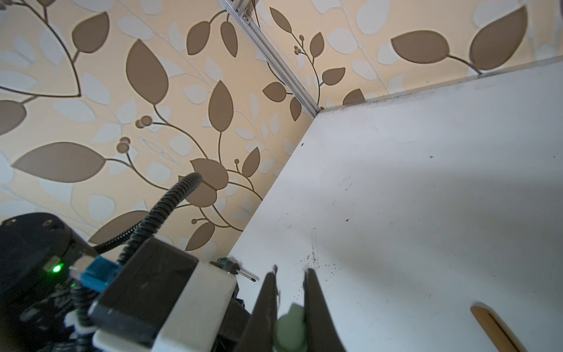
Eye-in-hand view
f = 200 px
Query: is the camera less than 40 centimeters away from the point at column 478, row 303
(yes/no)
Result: Yes
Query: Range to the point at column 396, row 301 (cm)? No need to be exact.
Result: ~27 centimeters
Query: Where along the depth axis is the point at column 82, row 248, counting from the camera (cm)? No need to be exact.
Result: ~12 centimeters
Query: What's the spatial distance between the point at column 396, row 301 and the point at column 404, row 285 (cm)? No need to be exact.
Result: ~2 centimeters
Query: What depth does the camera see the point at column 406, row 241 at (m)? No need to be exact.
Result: ~0.30 meters
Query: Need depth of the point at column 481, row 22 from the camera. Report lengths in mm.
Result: ~341 millimeters
